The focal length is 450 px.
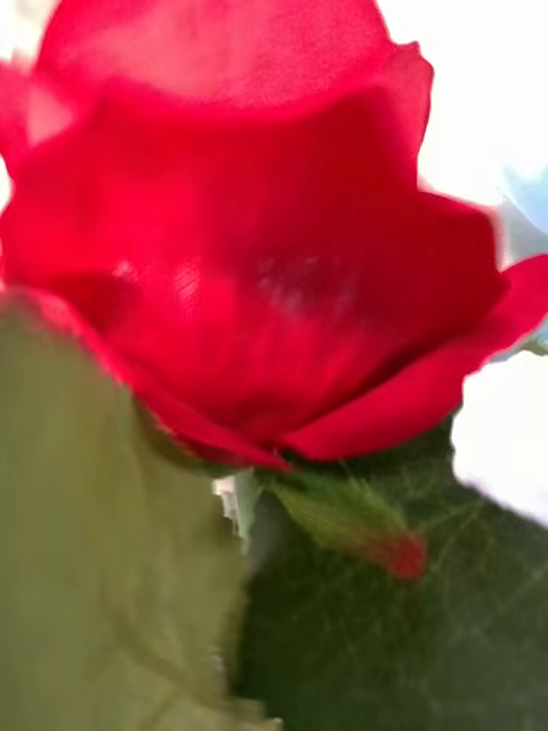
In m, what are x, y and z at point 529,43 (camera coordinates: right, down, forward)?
(0.062, -0.078, 0.107)

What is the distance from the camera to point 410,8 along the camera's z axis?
112 millimetres

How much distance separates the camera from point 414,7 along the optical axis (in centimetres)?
11.2

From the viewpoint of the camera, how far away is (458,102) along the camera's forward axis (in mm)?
109

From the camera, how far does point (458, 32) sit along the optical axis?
110 mm

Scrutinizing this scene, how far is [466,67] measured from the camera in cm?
10.9

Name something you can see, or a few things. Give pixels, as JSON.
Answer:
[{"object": "deep-red rose", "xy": [244, 264]}]

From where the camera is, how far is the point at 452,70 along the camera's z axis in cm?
11.0

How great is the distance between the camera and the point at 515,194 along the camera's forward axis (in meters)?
0.10

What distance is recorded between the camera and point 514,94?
0.351 feet

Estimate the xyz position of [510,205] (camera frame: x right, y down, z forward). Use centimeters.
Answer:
(5.7, -3.8, 10.5)
